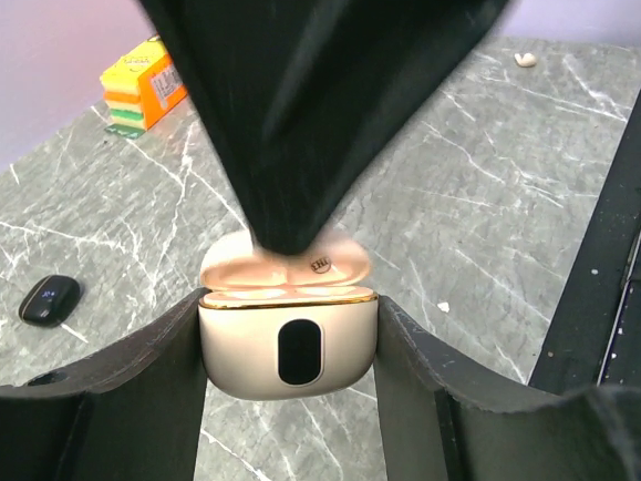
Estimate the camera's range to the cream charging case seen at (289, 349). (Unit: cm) The depth is 12cm.
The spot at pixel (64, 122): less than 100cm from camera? yes
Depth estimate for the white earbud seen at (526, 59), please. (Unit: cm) Roughly 53cm.
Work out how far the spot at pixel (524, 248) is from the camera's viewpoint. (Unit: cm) Depth: 36cm.
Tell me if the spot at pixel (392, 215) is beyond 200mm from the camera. yes
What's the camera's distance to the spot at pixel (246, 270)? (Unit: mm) It's 123mm away.
